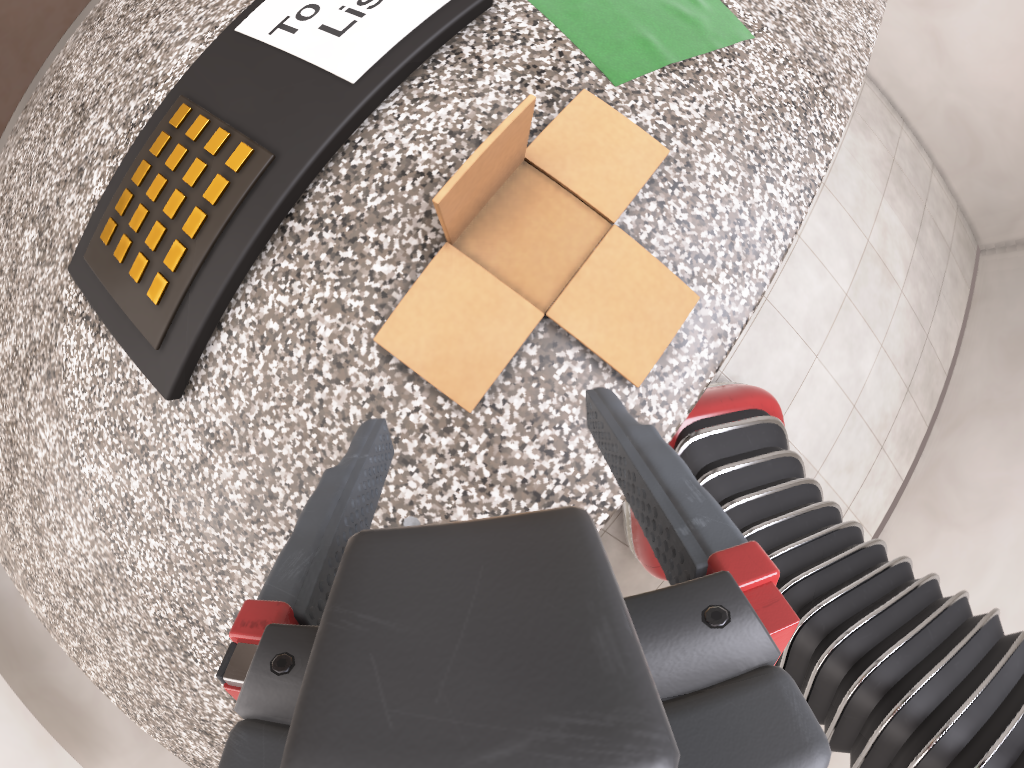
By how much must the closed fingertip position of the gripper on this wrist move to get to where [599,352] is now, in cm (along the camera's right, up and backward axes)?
(6.7, 3.6, -10.0)

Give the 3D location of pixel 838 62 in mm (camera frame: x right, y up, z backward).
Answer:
(377, 371, -269)

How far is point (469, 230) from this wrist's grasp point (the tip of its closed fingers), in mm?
151

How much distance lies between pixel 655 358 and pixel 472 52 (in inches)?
10.87

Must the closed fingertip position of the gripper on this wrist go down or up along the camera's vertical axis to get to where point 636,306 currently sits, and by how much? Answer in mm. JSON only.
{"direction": "up", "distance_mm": 67}

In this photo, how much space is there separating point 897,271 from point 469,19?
192.6 centimetres

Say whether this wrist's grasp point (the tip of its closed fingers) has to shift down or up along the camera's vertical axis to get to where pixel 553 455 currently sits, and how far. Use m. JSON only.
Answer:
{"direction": "down", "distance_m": 0.033}

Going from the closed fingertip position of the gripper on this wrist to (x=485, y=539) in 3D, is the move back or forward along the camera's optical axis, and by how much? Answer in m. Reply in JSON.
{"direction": "back", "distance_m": 0.123}

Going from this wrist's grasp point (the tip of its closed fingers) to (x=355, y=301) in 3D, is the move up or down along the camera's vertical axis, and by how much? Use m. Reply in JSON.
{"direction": "up", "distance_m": 0.072}

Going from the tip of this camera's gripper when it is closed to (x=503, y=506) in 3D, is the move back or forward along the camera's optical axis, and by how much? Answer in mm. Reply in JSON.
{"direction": "forward", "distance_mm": 115}

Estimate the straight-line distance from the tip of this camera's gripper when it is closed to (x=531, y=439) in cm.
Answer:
11.7

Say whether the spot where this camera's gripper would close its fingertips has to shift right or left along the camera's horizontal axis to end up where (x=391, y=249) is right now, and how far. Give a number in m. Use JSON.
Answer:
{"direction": "left", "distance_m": 0.072}

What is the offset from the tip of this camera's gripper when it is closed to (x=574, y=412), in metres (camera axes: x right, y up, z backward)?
(0.052, -0.004, -0.113)

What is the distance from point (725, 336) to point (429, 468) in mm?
236

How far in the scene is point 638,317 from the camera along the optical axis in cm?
26.8

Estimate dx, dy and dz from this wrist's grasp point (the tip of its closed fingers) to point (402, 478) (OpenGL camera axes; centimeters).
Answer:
(-6.6, -5.0, -11.0)

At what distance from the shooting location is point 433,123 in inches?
10.19

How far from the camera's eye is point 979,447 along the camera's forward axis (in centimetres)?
94.7

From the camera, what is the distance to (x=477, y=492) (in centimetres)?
28.1

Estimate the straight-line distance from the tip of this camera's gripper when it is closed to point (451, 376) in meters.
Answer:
0.102
